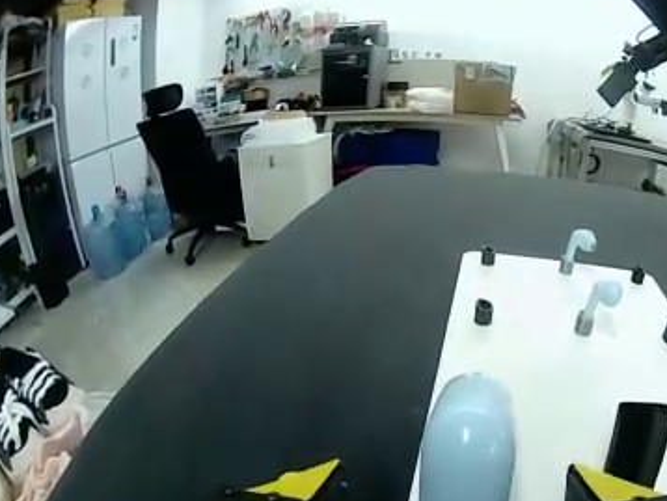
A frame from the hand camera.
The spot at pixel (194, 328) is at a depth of 10.2 inches.
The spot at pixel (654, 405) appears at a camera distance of 3.5 inches.
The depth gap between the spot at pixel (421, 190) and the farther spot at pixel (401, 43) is 86.9 inches.
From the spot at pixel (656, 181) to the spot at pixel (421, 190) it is 115.3 inches.
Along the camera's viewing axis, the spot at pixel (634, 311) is 7.8 inches out.
